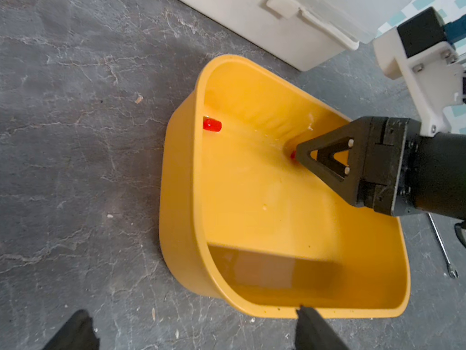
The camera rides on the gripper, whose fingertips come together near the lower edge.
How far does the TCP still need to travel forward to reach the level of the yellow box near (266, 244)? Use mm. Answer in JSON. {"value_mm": 147}
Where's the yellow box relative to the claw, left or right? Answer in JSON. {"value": "right"}
